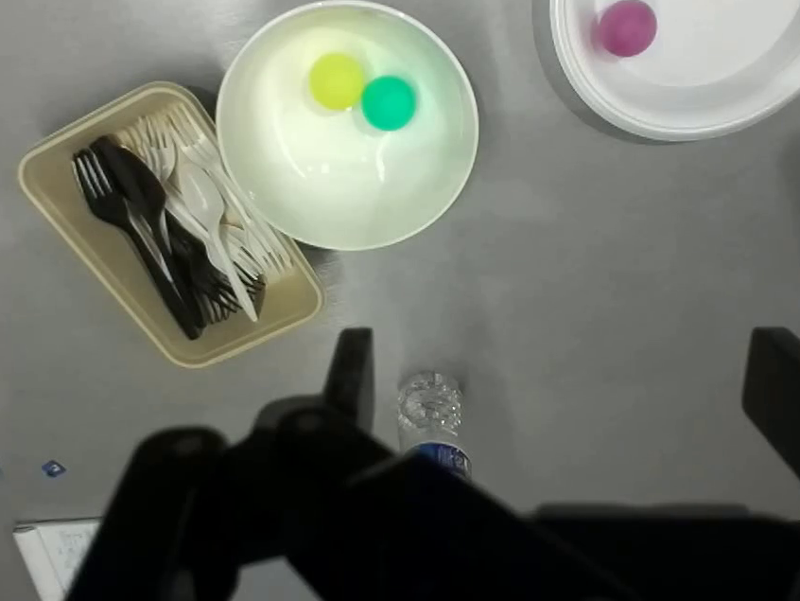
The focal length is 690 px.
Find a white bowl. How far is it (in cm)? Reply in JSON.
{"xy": [346, 183], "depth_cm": 54.3}
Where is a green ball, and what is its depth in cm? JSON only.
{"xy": [388, 100], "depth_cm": 49.2}
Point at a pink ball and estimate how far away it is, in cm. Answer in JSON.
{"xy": [628, 20], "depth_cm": 48.1}
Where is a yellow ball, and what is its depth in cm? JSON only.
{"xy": [338, 77], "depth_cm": 48.9}
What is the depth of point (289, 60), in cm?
49.3
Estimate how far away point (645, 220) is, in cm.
60.1
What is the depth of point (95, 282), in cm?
60.4
